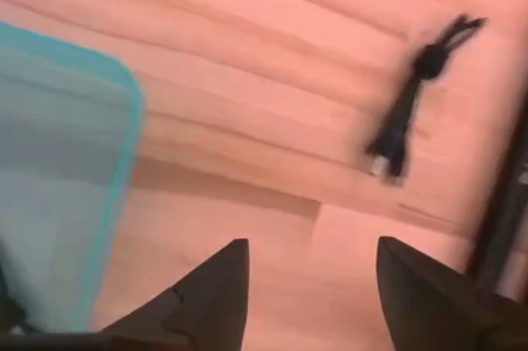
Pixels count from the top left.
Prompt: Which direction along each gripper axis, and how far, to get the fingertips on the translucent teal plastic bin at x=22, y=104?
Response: 6.0 inches to the left / 1.0 inches up / 4.7 inches forward

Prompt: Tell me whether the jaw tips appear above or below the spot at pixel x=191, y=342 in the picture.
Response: above

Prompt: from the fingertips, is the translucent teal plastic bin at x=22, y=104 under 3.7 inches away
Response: nope

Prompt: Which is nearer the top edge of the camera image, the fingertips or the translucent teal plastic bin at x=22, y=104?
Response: the translucent teal plastic bin at x=22, y=104

